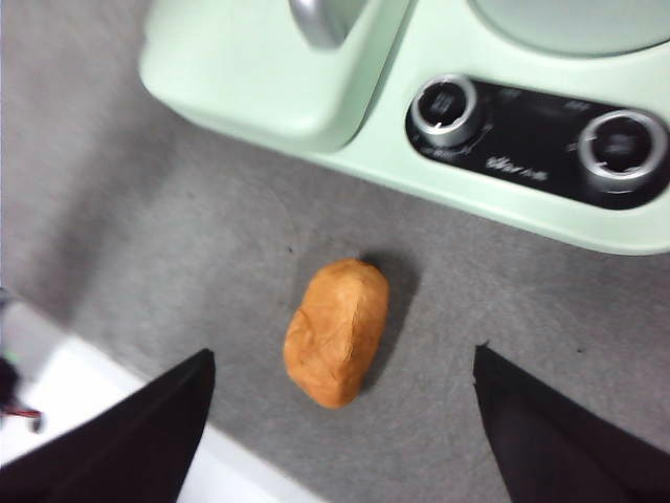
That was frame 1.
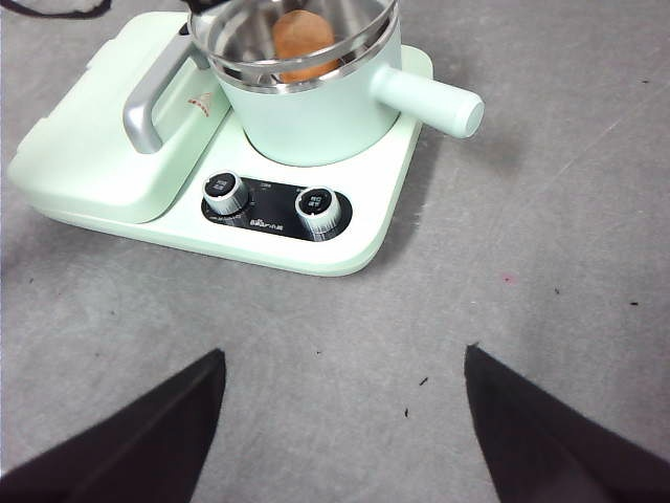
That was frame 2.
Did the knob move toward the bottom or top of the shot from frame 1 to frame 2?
bottom
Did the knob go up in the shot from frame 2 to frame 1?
yes
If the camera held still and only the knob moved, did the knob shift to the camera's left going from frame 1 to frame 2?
yes
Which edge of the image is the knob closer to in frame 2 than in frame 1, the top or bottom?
bottom
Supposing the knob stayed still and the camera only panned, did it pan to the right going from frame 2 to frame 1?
no
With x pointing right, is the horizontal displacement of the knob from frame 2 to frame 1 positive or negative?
positive
